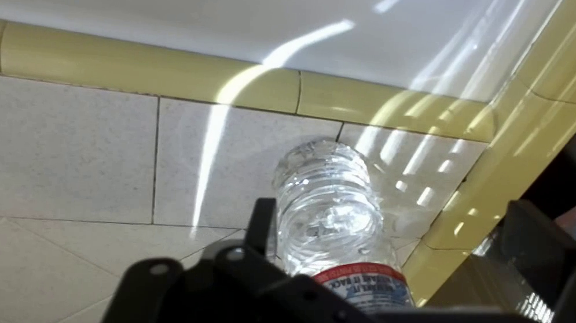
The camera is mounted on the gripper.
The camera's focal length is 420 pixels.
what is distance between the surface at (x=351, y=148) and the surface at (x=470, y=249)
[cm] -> 17.1 cm
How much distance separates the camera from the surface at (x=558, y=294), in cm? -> 12.0 cm
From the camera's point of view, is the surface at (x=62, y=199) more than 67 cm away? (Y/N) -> N
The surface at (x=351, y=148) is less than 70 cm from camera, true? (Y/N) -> Y
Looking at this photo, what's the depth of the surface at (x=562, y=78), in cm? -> 24.5 cm
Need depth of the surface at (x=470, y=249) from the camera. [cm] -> 36.3 cm
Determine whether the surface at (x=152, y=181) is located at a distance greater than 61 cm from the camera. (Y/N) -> N
